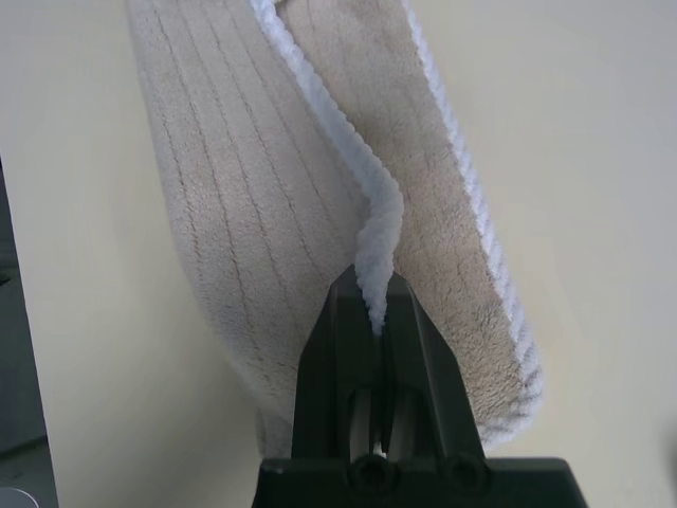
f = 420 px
Input: What's the range from the camera to pixel (x=578, y=325), in centimeters?
Output: 16.3
Input: depth from camera for pixel (x=166, y=240)
[centimeters]
Output: 18.0
Input: What distance separates pixel (x=578, y=325) from pixel (x=421, y=22), in centimeters?
Output: 15.2
Input: Less than 10 cm from the camera: is that where pixel (x=610, y=207) is? (yes/no)
Output: no
Input: Please report the distance between the lens and pixel (x=138, y=336). [centimeters]
Output: 17.1
Input: Guess how far pixel (x=84, y=343) is from the lens. [centimeters]
Output: 17.1
